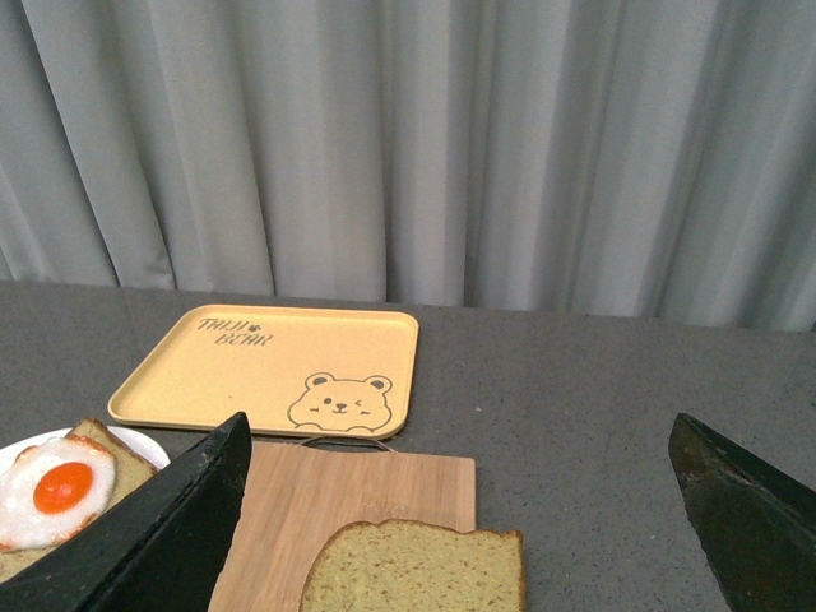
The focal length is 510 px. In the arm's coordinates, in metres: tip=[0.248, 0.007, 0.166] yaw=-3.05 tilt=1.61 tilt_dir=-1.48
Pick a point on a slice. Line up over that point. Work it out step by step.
Slice: pixel (415, 566)
Spot straight below the gripper: below the image
Error right in the image ~ -0.011 m
Error up in the image ~ 0.150 m
Image right, in the arm's axes = (cos(yaw), sin(yaw)) = (cos(-3.05), sin(-3.05)) = (-0.996, -0.091)
Image up, in the arm's axes = (-sin(yaw), cos(yaw)) = (0.091, -0.996)
Move = error right * image right + error up * image up = -0.011 * (-0.996, -0.091) + 0.150 * (0.091, -0.996) = (0.025, -0.148) m
Goal = tip + move = (0.248, 0.007) + (0.025, -0.148) = (0.273, -0.141) m
Distance to move = sqrt(0.025**2 + (-0.148)**2) = 0.150 m
Already lined up (within 0.02 m)? 0.150 >= 0.02, so no
